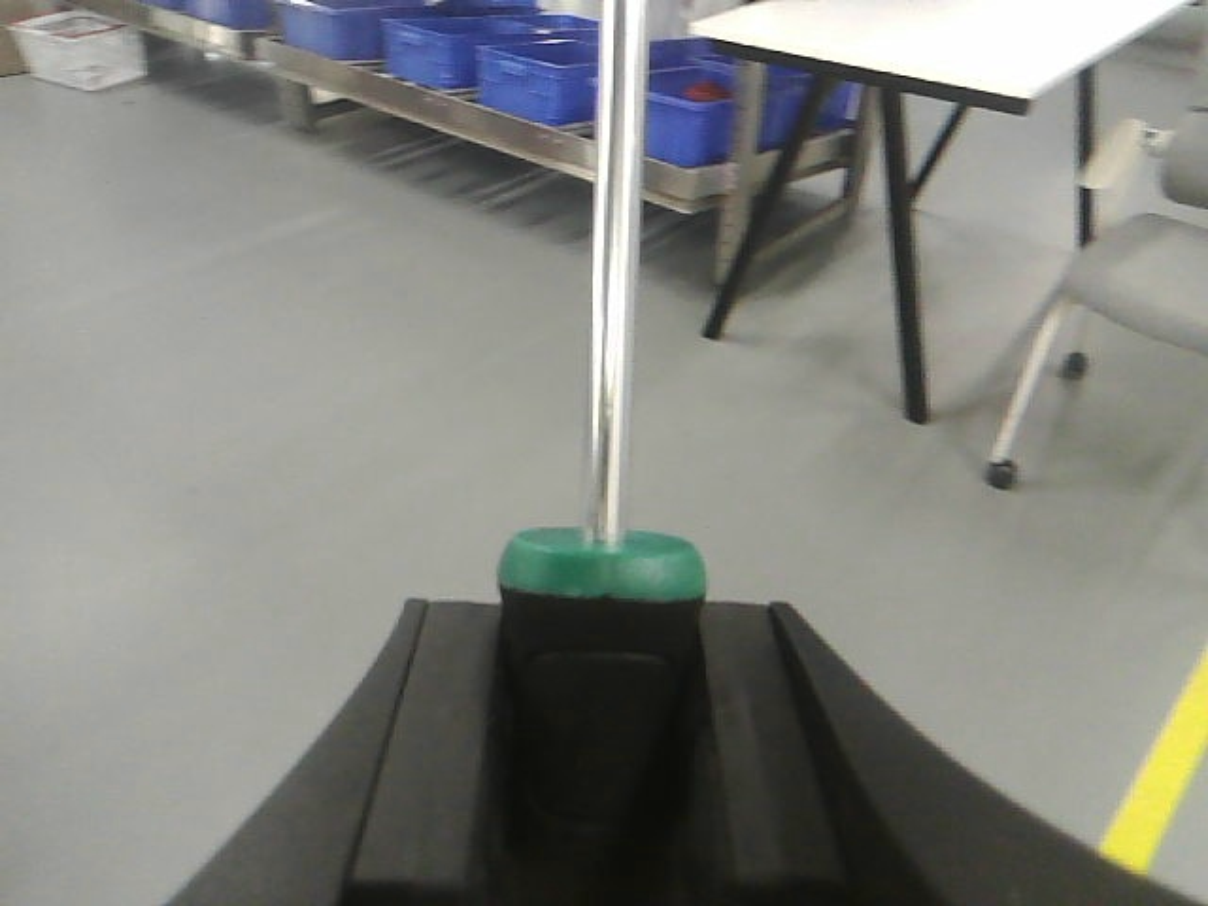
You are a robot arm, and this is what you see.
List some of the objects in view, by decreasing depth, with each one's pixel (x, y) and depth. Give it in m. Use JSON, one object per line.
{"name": "white box", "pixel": [78, 50], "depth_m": 4.029}
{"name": "metal rack", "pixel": [301, 74], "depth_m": 3.208}
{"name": "blue plastic bin", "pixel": [431, 51], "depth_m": 2.860}
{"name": "red object", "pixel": [703, 91], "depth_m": 2.663}
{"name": "blue plastic bin", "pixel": [542, 82], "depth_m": 2.562}
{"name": "white table", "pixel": [1003, 55], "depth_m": 1.733}
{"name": "gray rolling chair", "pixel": [1146, 274], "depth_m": 1.639}

